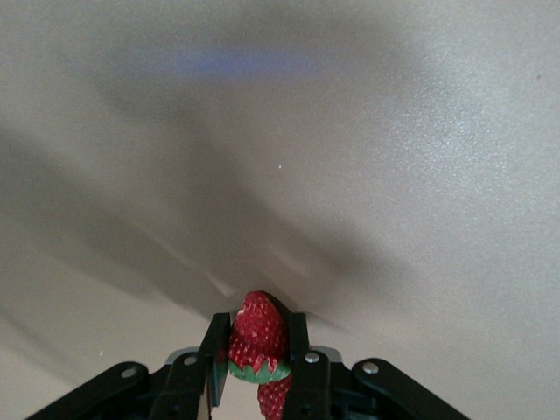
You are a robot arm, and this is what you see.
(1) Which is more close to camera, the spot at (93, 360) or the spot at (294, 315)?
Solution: the spot at (294, 315)
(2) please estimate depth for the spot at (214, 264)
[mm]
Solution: 151 millimetres
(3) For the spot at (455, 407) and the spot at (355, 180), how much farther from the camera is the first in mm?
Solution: 36 millimetres
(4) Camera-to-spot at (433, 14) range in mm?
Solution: 104 millimetres
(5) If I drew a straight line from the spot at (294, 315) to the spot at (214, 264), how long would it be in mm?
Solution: 43 millimetres
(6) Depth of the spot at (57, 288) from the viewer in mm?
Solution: 169 millimetres
